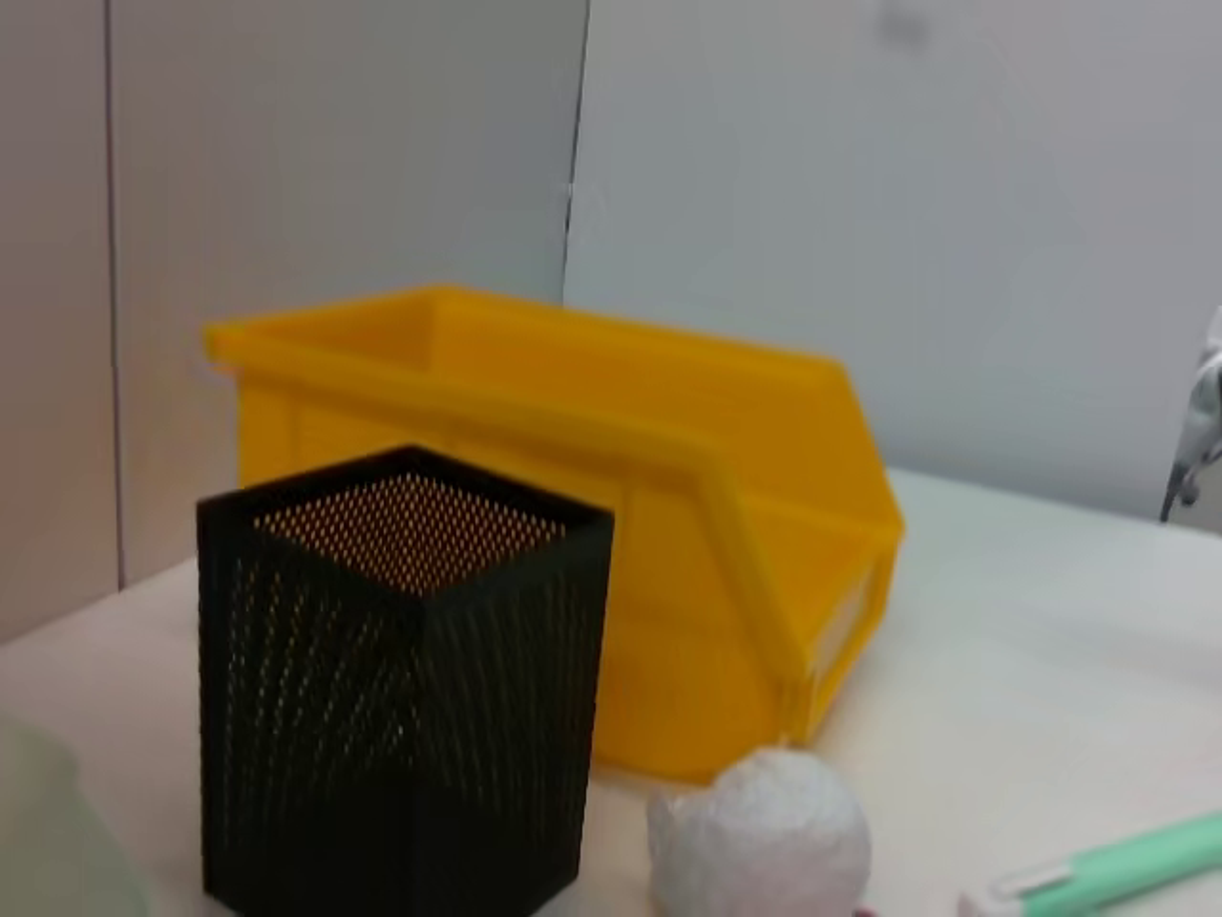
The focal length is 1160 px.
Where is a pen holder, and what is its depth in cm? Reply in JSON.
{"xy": [405, 702], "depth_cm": 27.0}
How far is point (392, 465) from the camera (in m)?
0.349
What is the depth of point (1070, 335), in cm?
71.0
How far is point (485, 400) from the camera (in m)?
0.384
